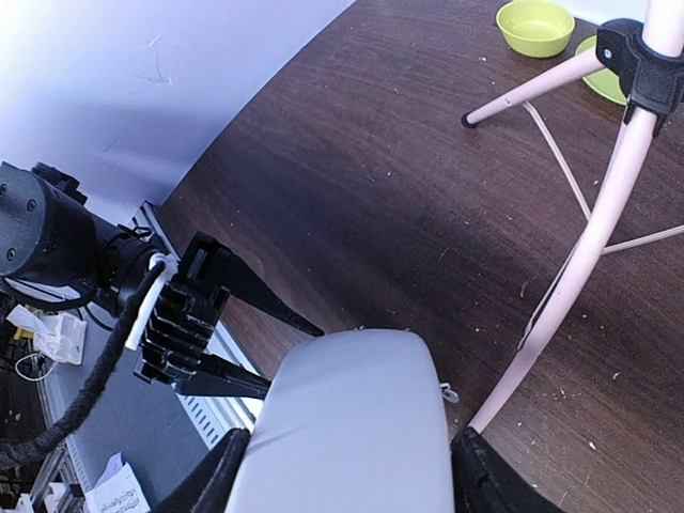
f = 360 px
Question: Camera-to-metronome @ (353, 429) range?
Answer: 8.2 centimetres

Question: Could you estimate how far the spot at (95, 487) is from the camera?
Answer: 44.1 centimetres

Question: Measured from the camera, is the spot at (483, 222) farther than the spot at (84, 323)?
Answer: no

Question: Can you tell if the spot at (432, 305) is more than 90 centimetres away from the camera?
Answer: no

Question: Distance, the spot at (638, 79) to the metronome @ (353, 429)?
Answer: 16.2 centimetres

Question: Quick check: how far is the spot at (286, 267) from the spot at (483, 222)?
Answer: 24.5 centimetres

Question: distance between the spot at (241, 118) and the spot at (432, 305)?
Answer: 49.8 centimetres

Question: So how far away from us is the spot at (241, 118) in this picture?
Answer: 63.0 centimetres

